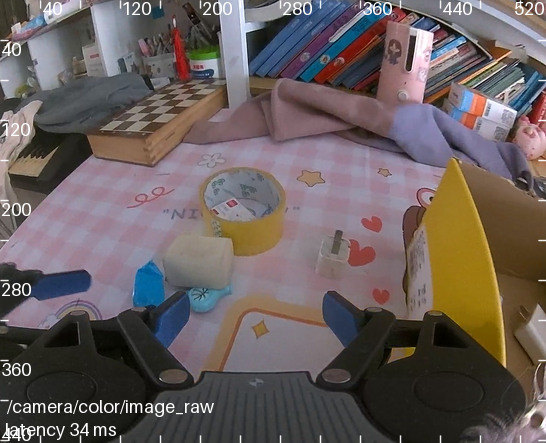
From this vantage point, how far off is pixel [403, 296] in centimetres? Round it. 24 cm.
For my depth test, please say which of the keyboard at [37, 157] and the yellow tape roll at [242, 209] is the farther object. The keyboard.
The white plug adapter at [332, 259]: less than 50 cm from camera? Yes.
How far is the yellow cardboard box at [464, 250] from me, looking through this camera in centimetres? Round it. 15 cm.
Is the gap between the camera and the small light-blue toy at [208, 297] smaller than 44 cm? Yes.
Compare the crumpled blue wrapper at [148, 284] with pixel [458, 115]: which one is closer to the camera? The crumpled blue wrapper at [148, 284].
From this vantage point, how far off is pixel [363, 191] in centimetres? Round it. 34 cm.
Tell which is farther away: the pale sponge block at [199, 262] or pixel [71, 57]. Pixel [71, 57].
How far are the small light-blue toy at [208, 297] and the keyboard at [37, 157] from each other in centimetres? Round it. 51 cm.
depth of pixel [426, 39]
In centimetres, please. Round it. 33 cm.
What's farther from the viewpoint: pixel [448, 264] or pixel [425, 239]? Pixel [425, 239].
